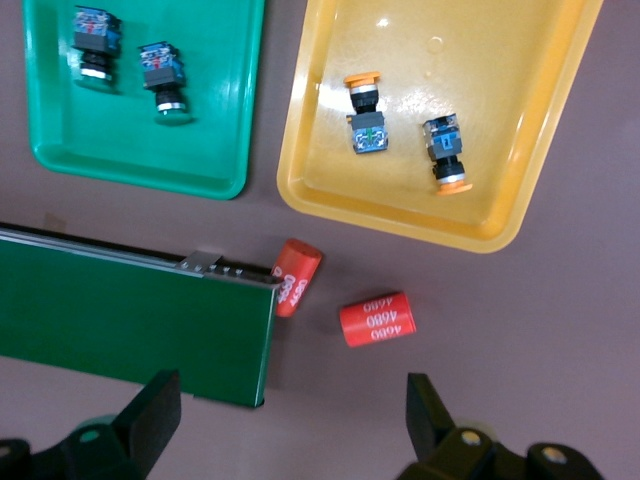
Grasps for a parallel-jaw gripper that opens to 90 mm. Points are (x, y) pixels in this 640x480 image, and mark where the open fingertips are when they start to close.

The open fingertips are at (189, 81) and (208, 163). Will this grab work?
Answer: No

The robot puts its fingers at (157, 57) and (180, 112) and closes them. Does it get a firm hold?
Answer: No

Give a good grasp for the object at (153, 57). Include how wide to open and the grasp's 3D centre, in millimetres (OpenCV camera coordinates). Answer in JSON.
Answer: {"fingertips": [[144, 91], [194, 79]], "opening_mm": 61, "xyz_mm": [-169, -172, 422]}

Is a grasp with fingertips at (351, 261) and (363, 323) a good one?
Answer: No

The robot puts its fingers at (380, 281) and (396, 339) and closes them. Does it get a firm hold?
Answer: Yes

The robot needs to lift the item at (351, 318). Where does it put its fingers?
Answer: [[380, 280], [393, 340]]

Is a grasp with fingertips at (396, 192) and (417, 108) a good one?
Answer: No

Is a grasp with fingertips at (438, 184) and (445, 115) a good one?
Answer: No

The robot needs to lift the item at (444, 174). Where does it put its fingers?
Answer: [[418, 159], [466, 148]]

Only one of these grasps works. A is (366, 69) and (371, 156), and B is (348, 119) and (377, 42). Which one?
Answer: A

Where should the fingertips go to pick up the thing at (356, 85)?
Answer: [[338, 119], [390, 110]]

